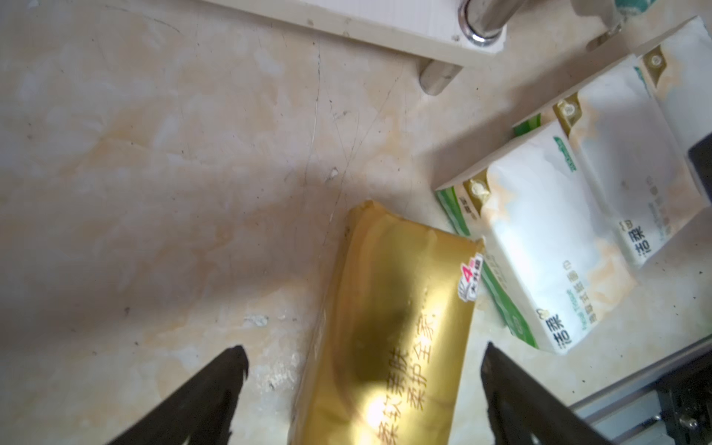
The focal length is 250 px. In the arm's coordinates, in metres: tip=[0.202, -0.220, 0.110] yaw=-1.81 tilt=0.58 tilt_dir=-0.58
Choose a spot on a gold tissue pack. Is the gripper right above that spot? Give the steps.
Gold tissue pack: pixel (389, 343)
Spot straight below the gripper: (345, 331)
Offset right in the picture ≈ 0.021 m
Offset up in the picture ≈ -0.005 m
Picture right, in the arm's axes = (cos(yaw), sin(yaw)) = (cos(-1.81), sin(-1.81)) = (-0.237, -0.972)
Picture up, in the arm's axes = (-sin(yaw), cos(yaw)) = (0.972, -0.237)
Move = offset right × picture right + offset up × picture up = 0.021 × (-0.237, -0.972) + (-0.005) × (0.972, -0.237) = (-0.010, -0.019) m
Goal = tip + move = (0.202, -0.220) + (-0.010, -0.019) = (0.192, -0.239) m
Length of the move = √((-0.010)² + (-0.019)²) = 0.021 m
Lined up (within 0.02 m)? 0.021 ≥ 0.02, so no
